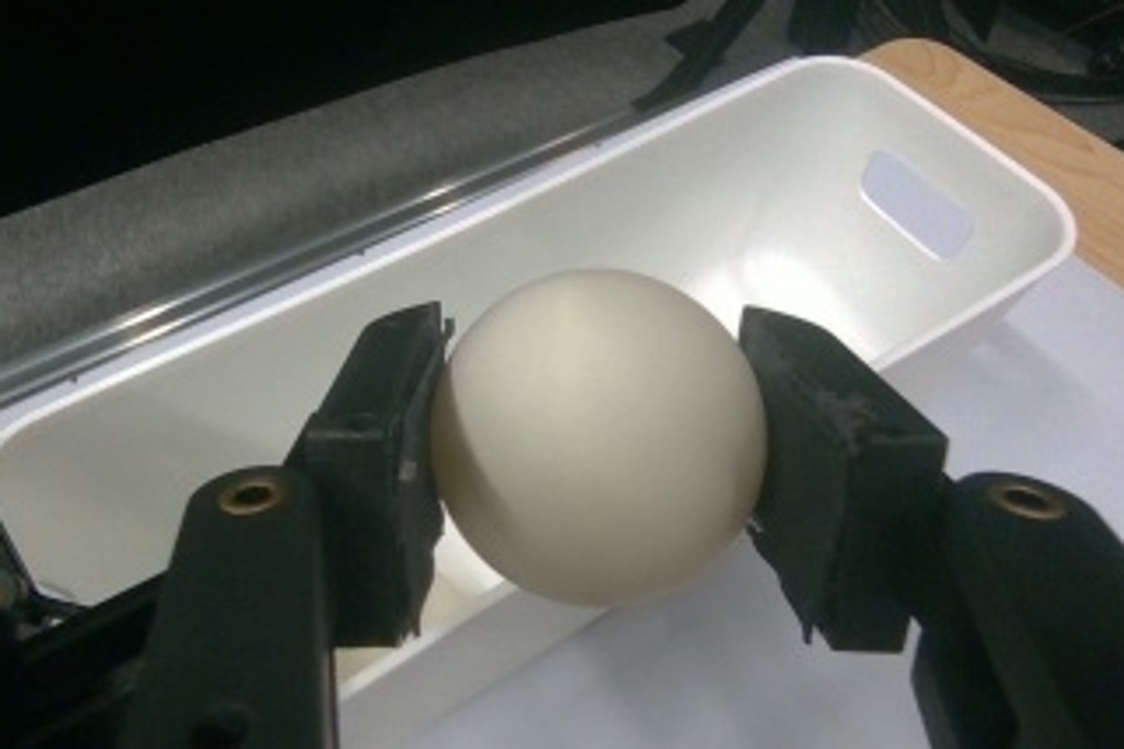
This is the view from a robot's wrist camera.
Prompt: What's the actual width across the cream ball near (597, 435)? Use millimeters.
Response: The real width of the cream ball near (597, 435) is roughly 37 millimeters.

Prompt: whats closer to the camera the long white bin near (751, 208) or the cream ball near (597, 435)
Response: Out of the long white bin near (751, 208) and the cream ball near (597, 435), closest to the camera is the cream ball.

